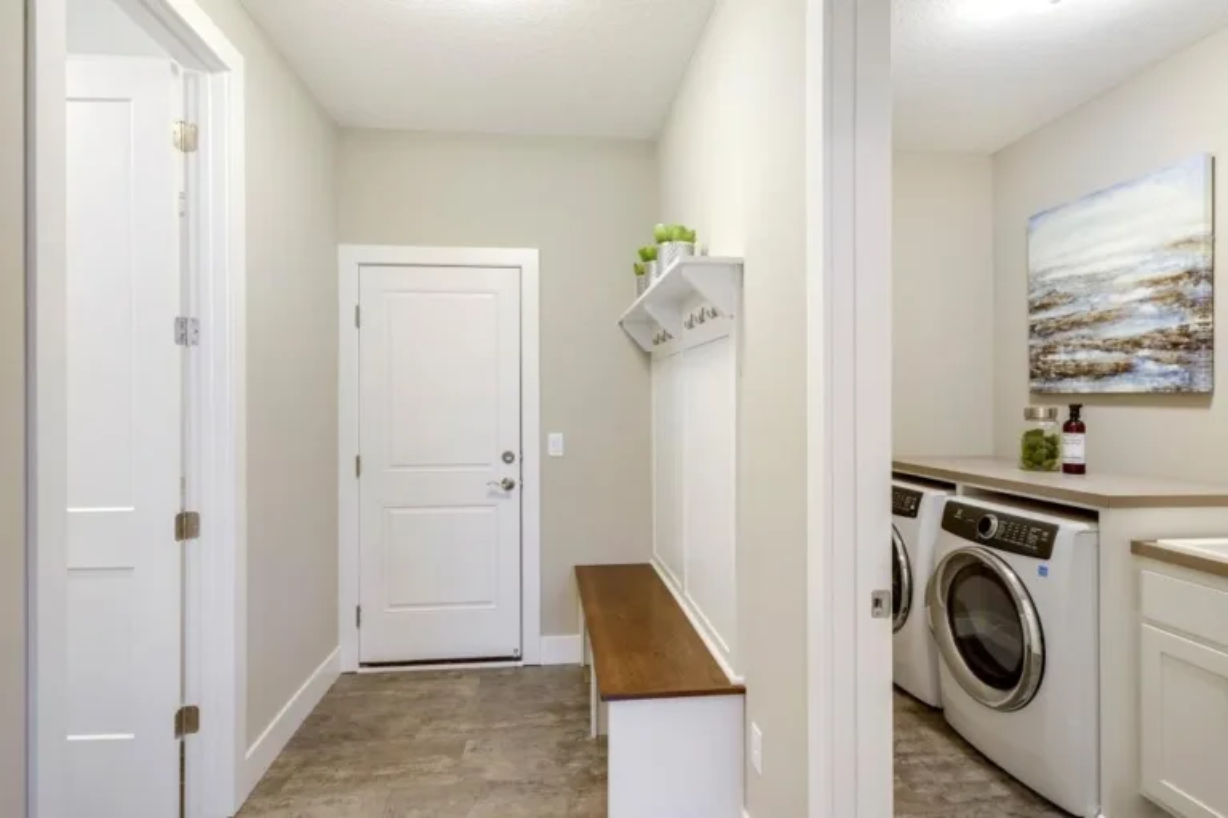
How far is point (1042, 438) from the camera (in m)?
2.57
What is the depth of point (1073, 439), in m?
2.38
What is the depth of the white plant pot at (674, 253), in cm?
232.6
